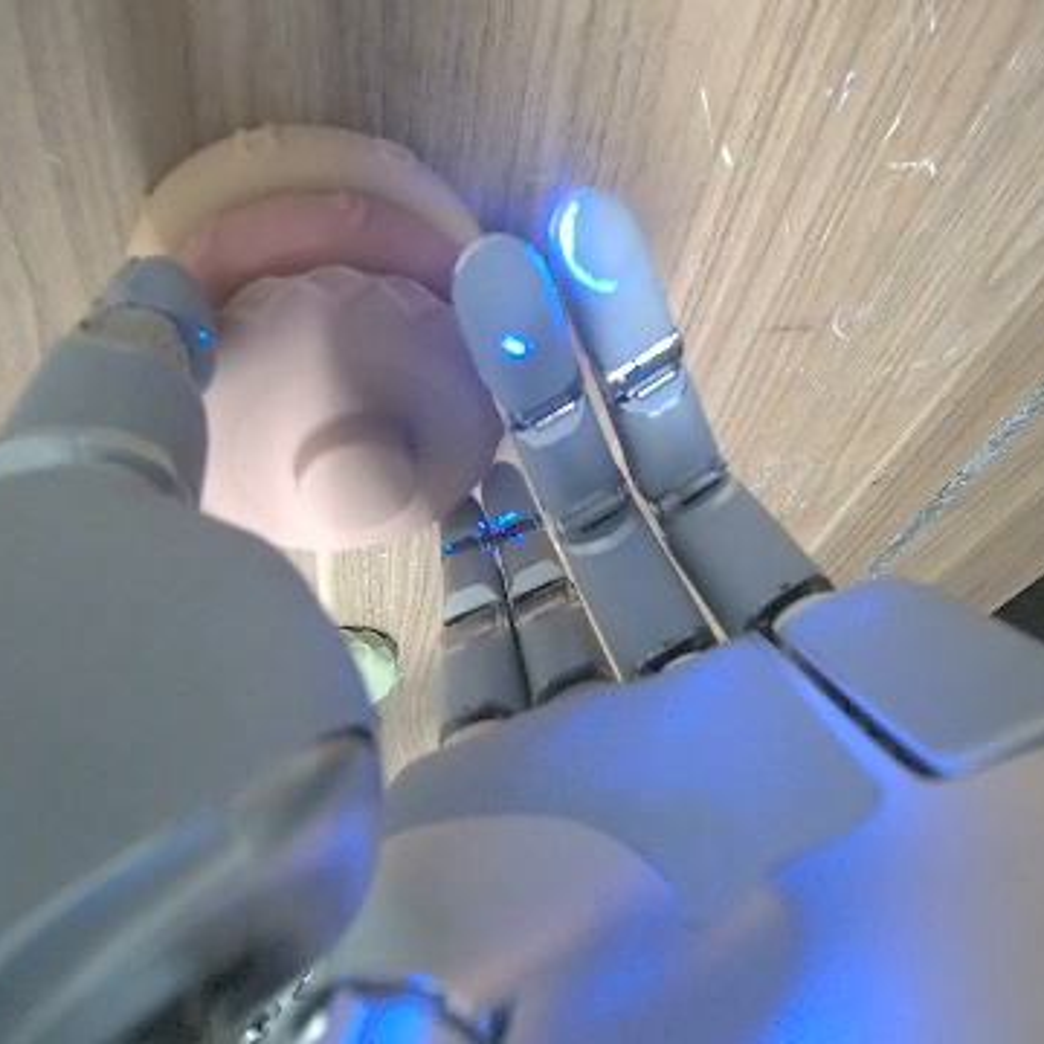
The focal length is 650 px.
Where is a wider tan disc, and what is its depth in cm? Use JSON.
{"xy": [271, 175], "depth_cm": 12.9}
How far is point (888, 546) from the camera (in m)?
0.422
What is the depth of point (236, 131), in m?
0.139
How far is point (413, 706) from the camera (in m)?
0.393
